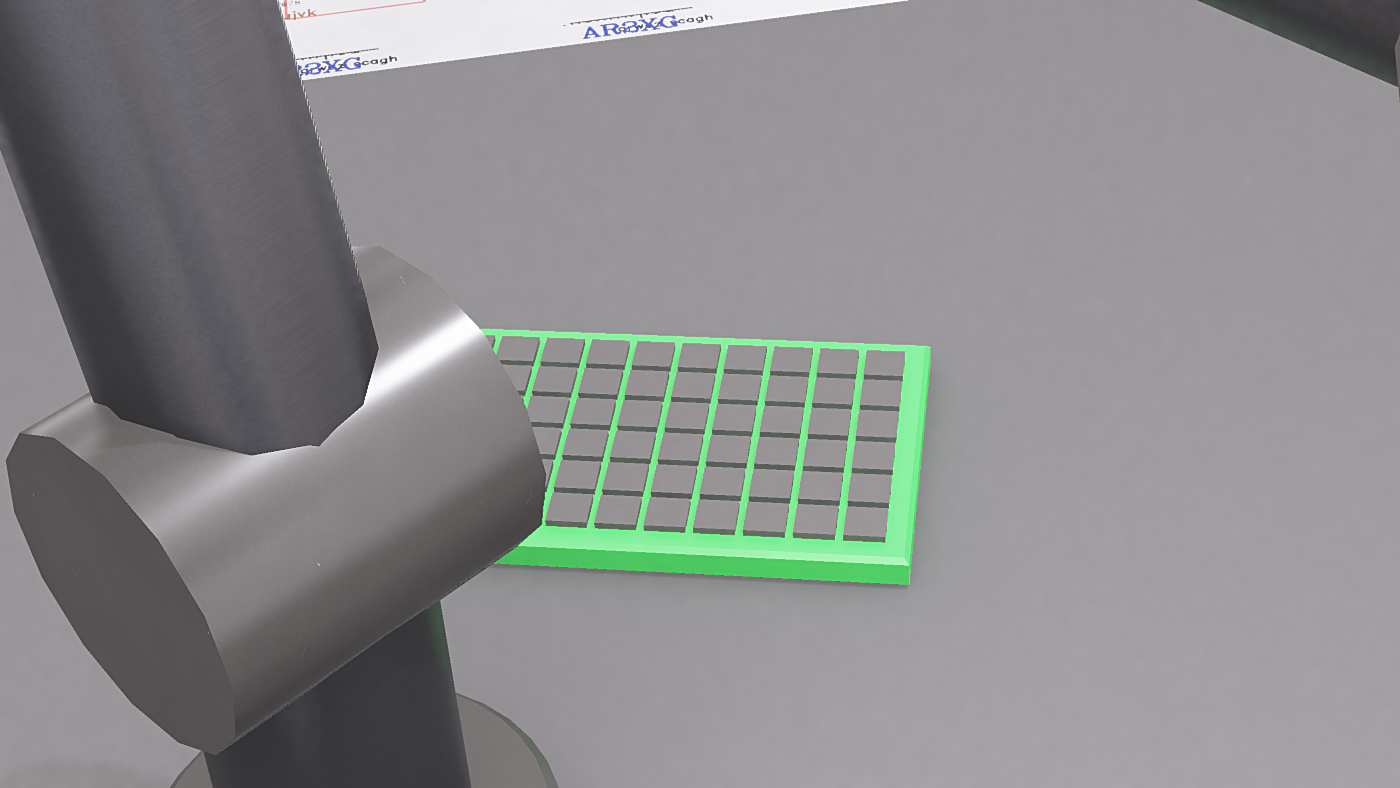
Q1. How far does point column 1353, row 202 lie from the point of view of this shot?
Options: 112.9 cm | 44.9 cm | 71.2 cm
A1. 112.9 cm

Q2. If I'm looking through this camera, how far away is point column 71, row 97?
Options: 41.3 cm | 63.1 cm | 27.0 cm
A2. 63.1 cm

Q3. Quick one: point column 589, row 542 nearer the lens than point column 874, row 198?
Options: No | Yes
A3. Yes

Q4. I'd like the distance from the camera to point column 804, row 763.
Options: 30.3 cm | 52.0 cm | 89.4 cm | 153.6 cm
A4. 89.4 cm

Q5. depth of point column 820, row 217
Options: 34.1 cm | 76.3 cm | 51.0 cm | 114.3 cm
A5. 114.3 cm

Q6. Tell me the distance between point column 874, row 198 and point column 1281, row 293.
Options: 7.0 cm | 30.7 cm | 11.4 cm | 18.7 cm
A6. 18.7 cm

Q7. How far back from the lens is point column 1281, row 293?
Options: 212.1 cm | 415.7 cm | 108.2 cm
A7. 108.2 cm

